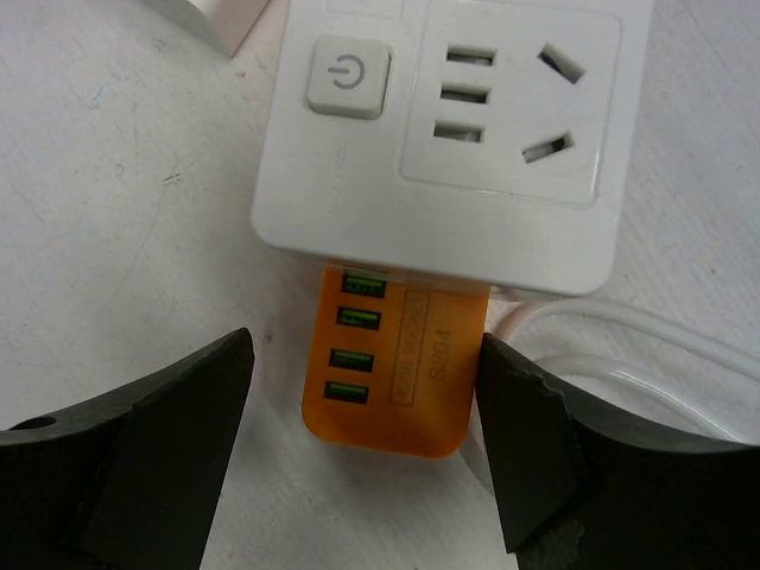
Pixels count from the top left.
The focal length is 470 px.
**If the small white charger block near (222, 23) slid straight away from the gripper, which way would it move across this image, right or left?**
left

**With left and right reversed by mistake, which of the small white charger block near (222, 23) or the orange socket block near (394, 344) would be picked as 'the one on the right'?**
the small white charger block

